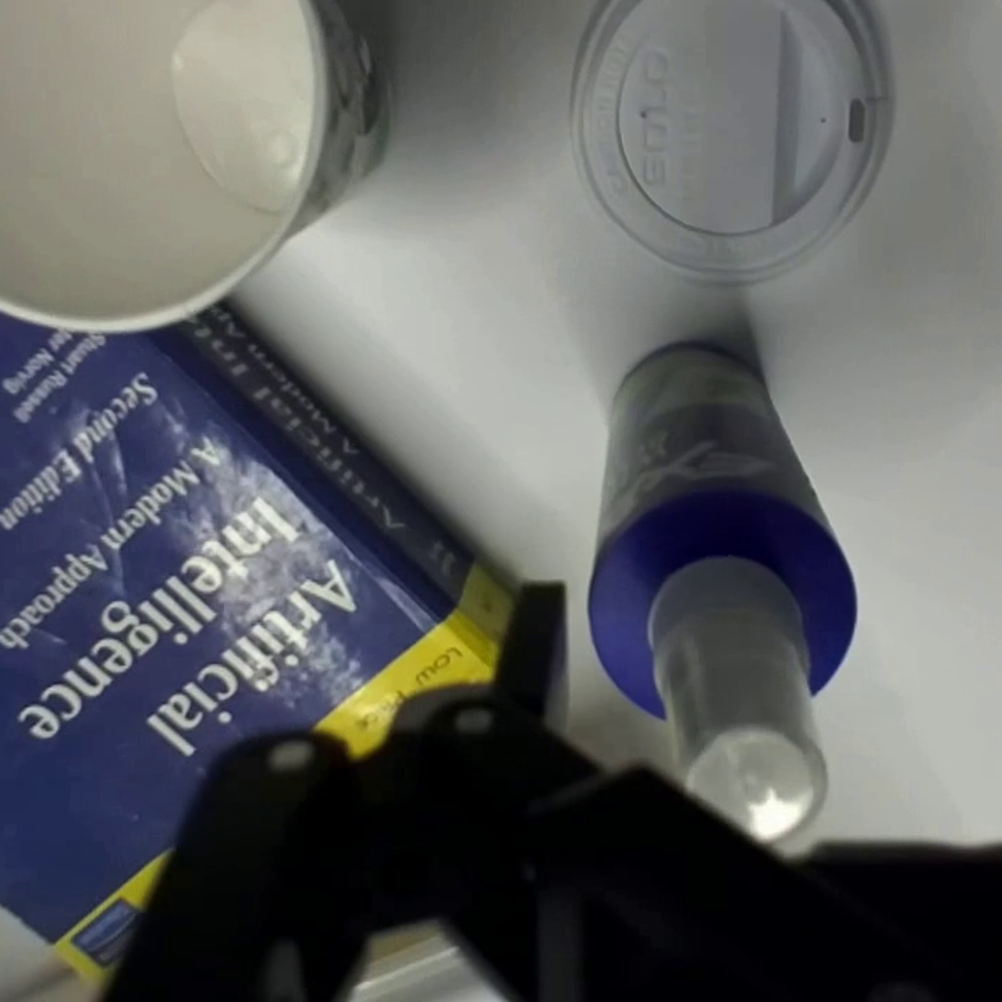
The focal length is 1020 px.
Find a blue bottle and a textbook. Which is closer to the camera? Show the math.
Blue bottle: pixel (722, 586), depth ~ 15.7 cm
Textbook: pixel (103, 572), depth ~ 28.2 cm
Depths: 15.7 < 28.2
Closer to the camera: blue bottle
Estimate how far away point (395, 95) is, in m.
0.273
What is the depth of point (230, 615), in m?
0.285
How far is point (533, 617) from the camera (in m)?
0.141
